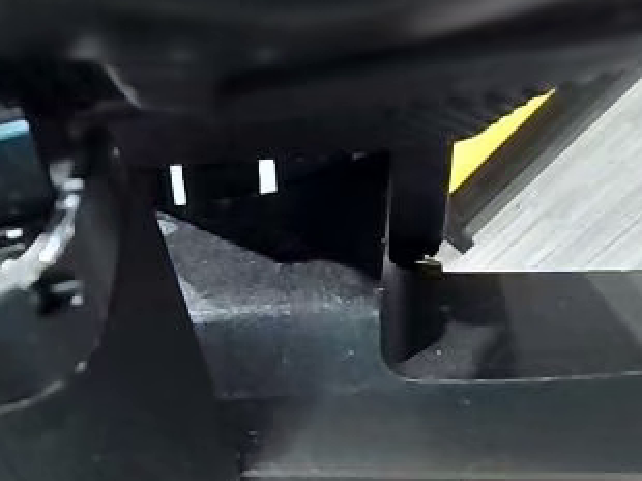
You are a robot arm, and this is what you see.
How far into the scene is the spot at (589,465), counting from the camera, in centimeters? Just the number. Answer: 9.3
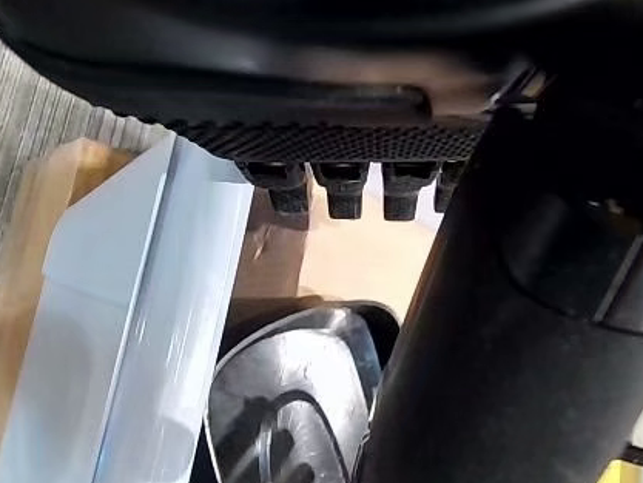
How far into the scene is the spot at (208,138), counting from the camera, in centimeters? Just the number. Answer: 8.4
